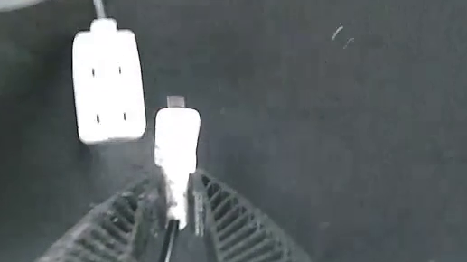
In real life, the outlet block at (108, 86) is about 0.060 metres long.
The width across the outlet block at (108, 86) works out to 0.030 metres.
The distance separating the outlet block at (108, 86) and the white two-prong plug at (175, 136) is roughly 0.068 metres.
